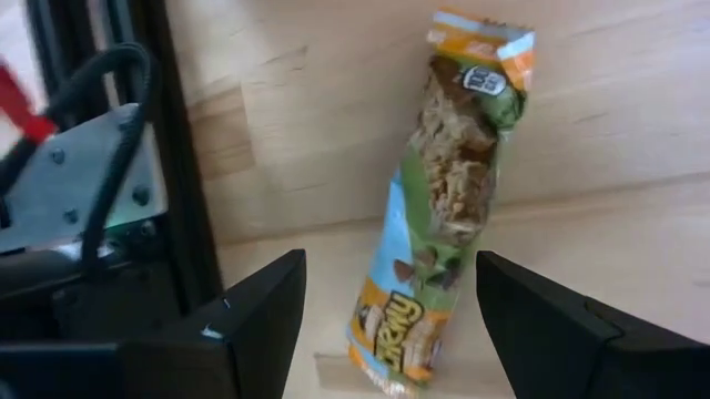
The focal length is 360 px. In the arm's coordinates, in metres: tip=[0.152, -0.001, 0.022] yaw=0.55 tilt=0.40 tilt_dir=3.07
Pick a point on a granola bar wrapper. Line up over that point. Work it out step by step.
Granola bar wrapper: at (445, 181)
Spot straight below the gripper: (400, 254)
Gap right in the image: about 0.014 m
Gap up in the image: about 0.025 m
Image right, in the arm's axes = (cos(yaw), sin(yaw)) = (cos(0.55), sin(0.55)) = (0.853, 0.523)
Image up, in the arm's axes = (-sin(yaw), cos(yaw)) = (-0.523, 0.853)
Move = gap right * image right + gap up * image up = 0.014 * (0.853, 0.523) + 0.025 * (-0.523, 0.853) = (-0.001, 0.029) m
Target = tip + move = (0.152, -0.001) + (-0.001, 0.029) = (0.151, 0.028) m
Length of the move = sqrt((-0.001)^2 + 0.029^2) = 0.029 m
Lined up before the move (within 0.02 m)? 0.029 >= 0.02, so no
